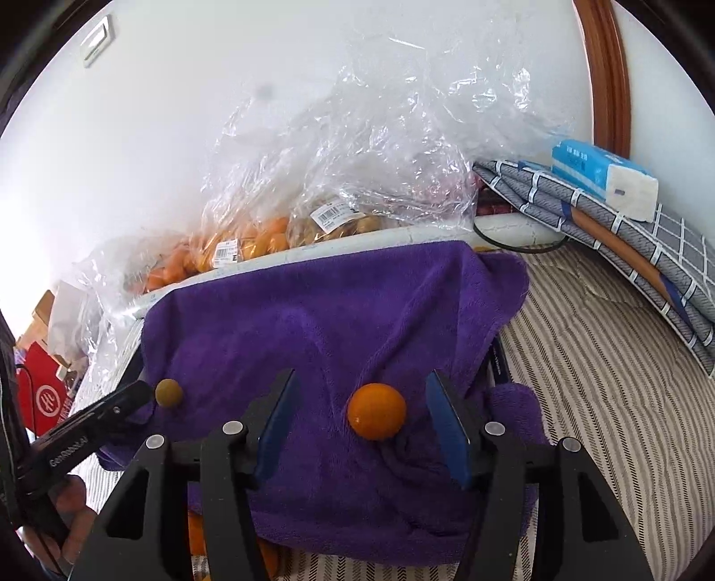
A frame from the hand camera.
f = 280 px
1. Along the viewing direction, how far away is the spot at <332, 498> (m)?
About 0.122m
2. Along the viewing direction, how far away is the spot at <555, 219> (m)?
About 0.197m
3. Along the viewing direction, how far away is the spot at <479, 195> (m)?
About 0.259m
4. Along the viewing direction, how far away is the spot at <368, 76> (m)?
About 0.188m
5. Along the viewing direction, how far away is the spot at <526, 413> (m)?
About 0.105m
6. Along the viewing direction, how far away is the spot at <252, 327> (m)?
About 0.241m
